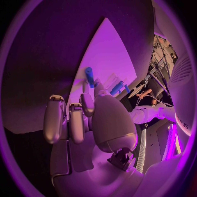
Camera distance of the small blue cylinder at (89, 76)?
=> Around 10.8 cm.
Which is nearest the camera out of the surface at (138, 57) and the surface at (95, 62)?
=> The surface at (95, 62) is closer.
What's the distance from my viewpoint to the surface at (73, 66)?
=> Approximately 8.9 cm.
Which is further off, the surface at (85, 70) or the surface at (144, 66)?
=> I think the surface at (144, 66).
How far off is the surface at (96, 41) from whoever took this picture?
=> It's 6.9 cm away.
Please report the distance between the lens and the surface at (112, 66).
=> 13.1 cm.
